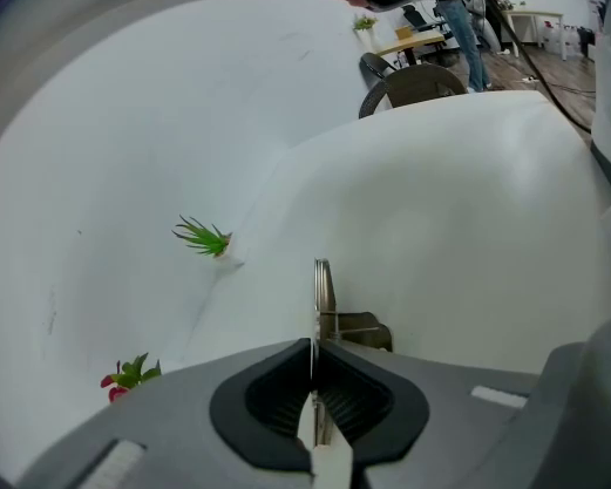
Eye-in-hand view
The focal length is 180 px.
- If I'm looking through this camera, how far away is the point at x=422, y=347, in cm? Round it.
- About 10 centimetres
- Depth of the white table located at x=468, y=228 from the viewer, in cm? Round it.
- About 12 centimetres
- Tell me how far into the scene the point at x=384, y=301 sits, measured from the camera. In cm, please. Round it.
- About 14 centimetres
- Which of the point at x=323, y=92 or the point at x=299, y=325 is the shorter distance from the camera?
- The point at x=299, y=325
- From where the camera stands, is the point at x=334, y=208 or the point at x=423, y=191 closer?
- The point at x=423, y=191
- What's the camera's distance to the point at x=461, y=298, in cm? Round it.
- About 10 centimetres
